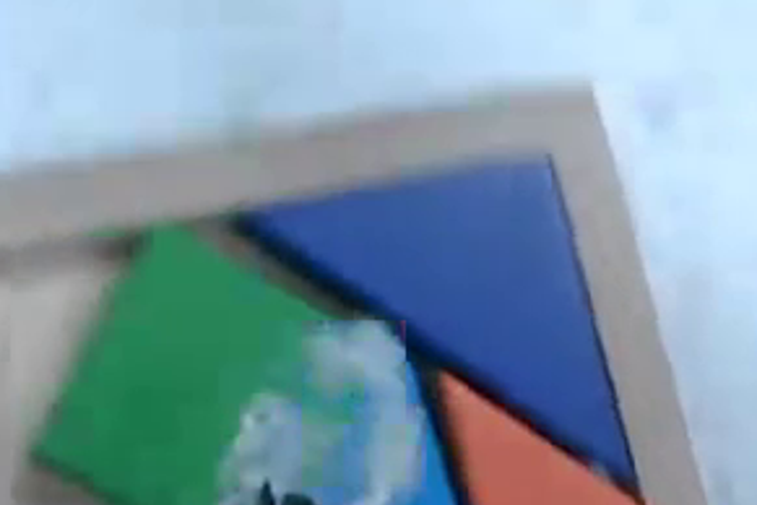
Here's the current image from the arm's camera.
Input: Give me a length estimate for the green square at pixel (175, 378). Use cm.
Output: 3.3 cm
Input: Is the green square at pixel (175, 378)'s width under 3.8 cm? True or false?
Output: True
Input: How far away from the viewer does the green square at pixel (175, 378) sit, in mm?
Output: 147 mm
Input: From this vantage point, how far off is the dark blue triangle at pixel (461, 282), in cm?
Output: 15.6 cm
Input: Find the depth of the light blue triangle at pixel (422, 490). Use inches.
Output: 5.9 in
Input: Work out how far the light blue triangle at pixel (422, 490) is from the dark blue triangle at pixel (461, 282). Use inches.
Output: 1.1 in
